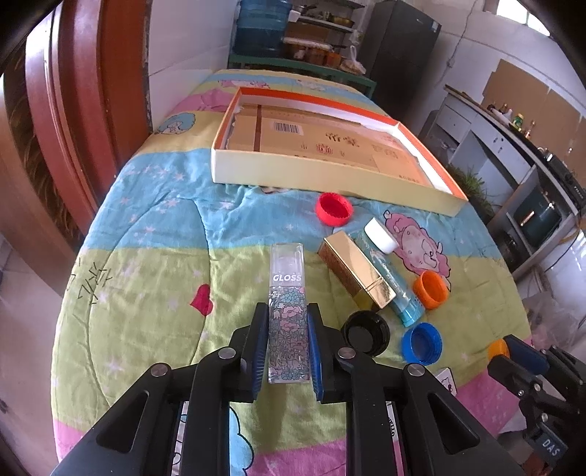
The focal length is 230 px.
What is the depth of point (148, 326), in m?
0.106
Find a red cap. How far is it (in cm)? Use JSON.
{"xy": [334, 210], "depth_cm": 19.0}
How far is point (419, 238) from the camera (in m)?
0.196
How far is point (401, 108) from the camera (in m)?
1.866
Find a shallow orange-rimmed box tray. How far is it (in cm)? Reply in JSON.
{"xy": [365, 154], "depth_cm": 26.7}
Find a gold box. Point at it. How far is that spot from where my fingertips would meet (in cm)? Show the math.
Where the fingertips would meet: pixel (288, 309), depth: about 13.1 cm
Gold box: pixel (371, 293), depth: about 13.3 cm
Forward = object depth - fingertip depth = 13.3 - 13.1 = 0.2 cm
Right of the fingertips: about 5.2 cm
Down from the fingertips: about -0.8 cm
Distance = sqrt(forward^2 + right^2 + down^2) = sqrt(0.2^2 + 5.2^2 + (-0.8)^2) = 5.3 cm
